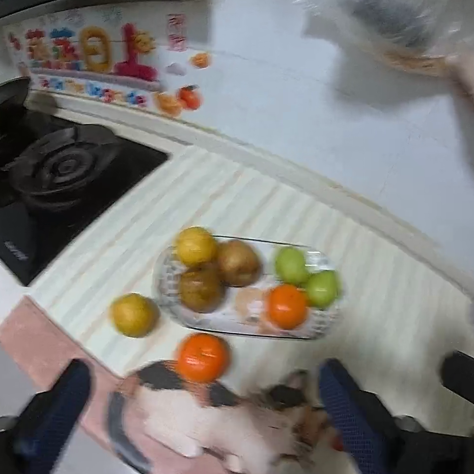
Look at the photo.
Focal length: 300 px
For the dark brownish fruit seen at (200,286) to get to the black gas hob seen at (30,186), it must be dragged across the image to the left.
The way the dark brownish fruit seen at (200,286) must go, vertically in the frame, to land at the black gas hob seen at (30,186) is up.
